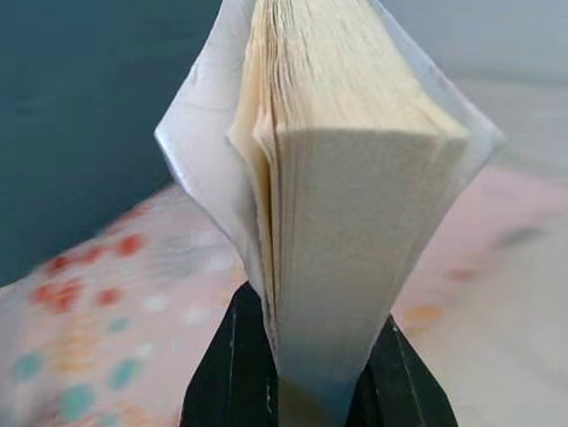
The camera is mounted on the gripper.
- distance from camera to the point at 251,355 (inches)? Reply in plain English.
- The point at 251,355 sits 2.8 in from the camera.
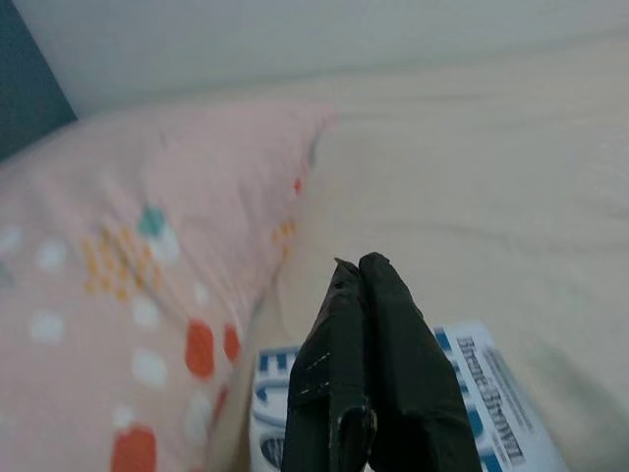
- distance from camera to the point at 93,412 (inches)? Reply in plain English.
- The point at 93,412 sits 8.3 in from the camera.
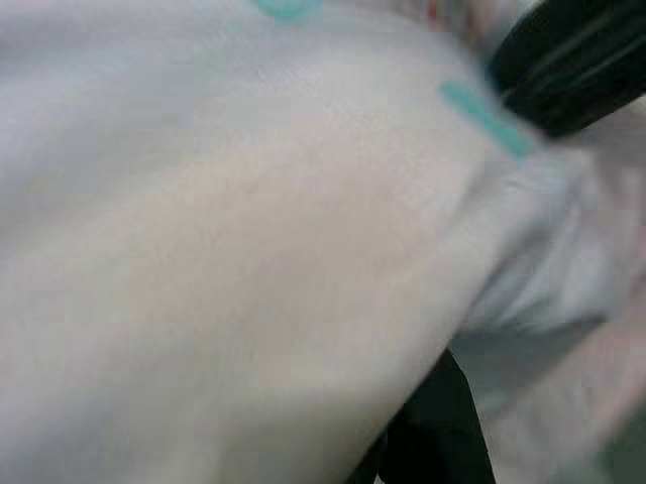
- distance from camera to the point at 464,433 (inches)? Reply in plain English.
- The point at 464,433 sits 2.4 in from the camera.
